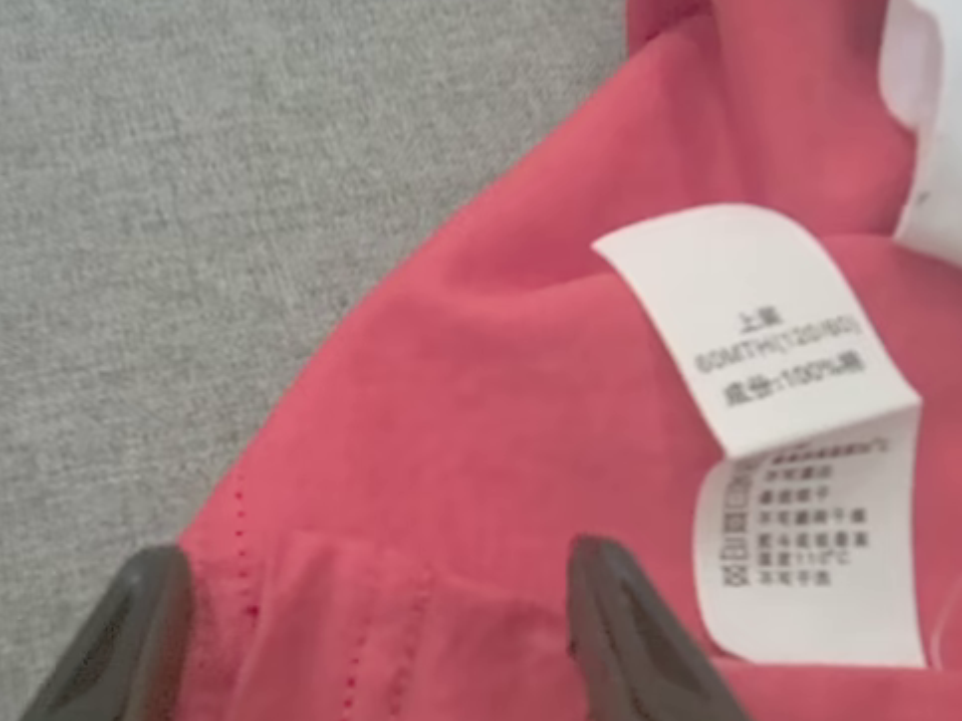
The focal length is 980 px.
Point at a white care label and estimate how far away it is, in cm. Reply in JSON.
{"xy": [803, 397], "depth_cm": 10.9}
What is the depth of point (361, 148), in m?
0.146
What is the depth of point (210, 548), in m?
0.109
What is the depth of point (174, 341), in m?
0.129
